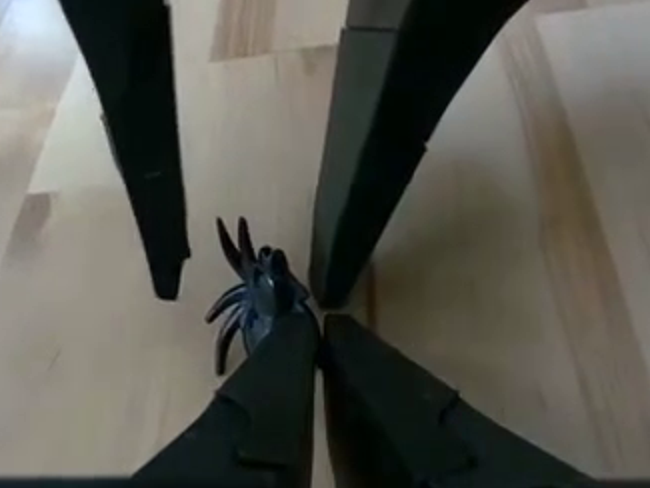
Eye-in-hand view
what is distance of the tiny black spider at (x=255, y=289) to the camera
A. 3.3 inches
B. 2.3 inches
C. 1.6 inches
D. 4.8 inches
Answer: D. 4.8 inches
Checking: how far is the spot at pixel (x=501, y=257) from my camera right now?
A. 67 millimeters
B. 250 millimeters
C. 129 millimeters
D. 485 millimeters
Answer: C. 129 millimeters
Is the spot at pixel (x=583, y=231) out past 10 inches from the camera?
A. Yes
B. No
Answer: B. No
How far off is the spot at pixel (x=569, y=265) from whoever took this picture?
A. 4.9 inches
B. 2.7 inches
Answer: A. 4.9 inches
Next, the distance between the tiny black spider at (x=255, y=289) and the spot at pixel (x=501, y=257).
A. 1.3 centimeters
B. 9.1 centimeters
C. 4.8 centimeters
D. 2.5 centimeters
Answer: C. 4.8 centimeters
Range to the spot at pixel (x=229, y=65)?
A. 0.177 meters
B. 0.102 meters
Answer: A. 0.177 meters
